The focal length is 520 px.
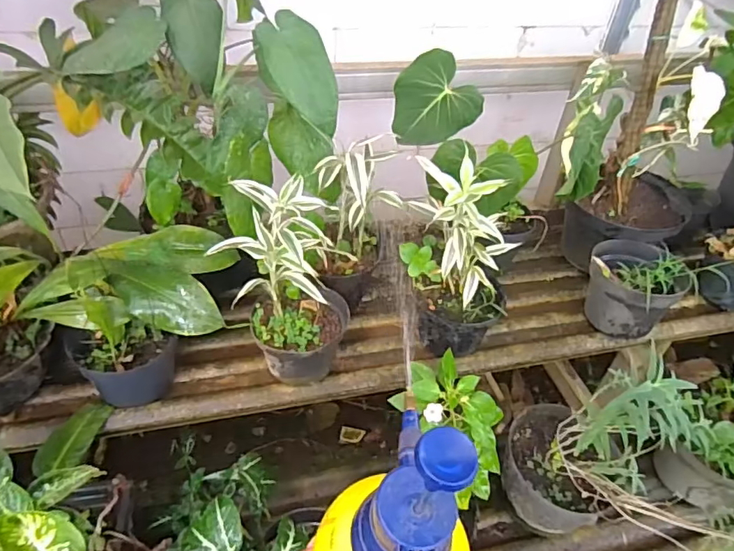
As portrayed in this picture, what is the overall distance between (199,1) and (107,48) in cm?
17.2

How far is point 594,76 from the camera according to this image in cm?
104.3

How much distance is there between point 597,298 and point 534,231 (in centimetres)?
19.4

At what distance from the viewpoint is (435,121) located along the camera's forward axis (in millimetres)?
1024

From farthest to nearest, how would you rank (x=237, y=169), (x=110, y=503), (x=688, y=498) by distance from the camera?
(x=688, y=498), (x=110, y=503), (x=237, y=169)

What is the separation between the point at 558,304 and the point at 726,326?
0.378 metres

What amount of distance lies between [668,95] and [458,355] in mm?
807

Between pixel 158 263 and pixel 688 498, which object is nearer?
pixel 158 263

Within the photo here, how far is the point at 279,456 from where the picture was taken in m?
1.719

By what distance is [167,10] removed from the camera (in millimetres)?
866

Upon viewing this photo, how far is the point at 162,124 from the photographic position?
34.76 inches

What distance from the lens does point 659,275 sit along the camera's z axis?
3.380 ft

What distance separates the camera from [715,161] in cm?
131.8

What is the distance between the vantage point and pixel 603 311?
42.40 inches

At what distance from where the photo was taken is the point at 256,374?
99.5cm

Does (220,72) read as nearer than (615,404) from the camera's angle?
No

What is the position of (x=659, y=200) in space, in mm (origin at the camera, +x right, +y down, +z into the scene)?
(710, -182, 1259)

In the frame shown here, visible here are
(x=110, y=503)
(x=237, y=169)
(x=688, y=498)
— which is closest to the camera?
(x=237, y=169)

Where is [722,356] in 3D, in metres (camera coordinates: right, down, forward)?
(1.468, 0.335, 2.146)

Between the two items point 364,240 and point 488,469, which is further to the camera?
point 364,240

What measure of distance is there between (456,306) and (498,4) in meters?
1.057

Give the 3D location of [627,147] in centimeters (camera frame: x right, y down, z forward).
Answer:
(57.3, -28.2, 114.3)

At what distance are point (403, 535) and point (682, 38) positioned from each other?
1097 millimetres
